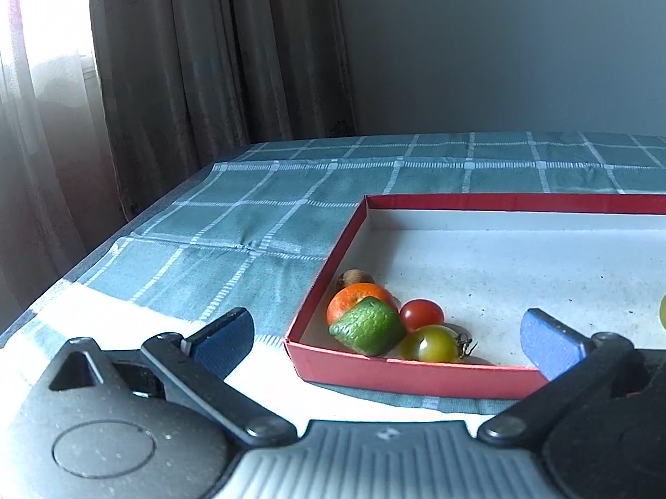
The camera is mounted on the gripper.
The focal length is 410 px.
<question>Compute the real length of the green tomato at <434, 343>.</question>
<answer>31 mm</answer>
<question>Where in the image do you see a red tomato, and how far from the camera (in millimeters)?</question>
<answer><421, 314>, 236 mm</answer>
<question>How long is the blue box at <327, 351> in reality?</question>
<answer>Not in frame</answer>
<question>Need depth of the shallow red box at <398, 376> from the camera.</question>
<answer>200 mm</answer>
